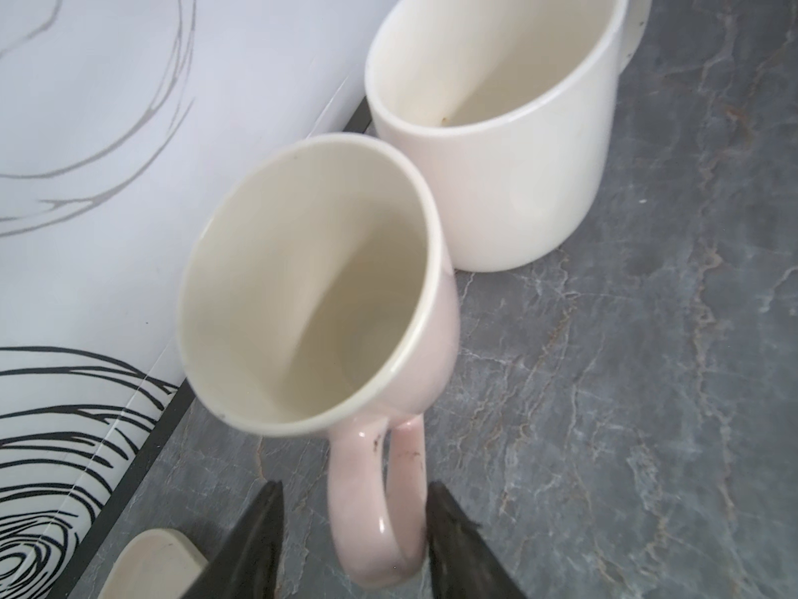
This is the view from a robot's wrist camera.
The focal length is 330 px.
From the camera's view, does the mug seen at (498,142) add to the count of things on the gripper's right side?
Options: no | yes
Answer:
yes
Suppose a check flags an error unless the mug sits left of the gripper from the camera's view. Would the check pass?
Options: yes | no
Answer:
no
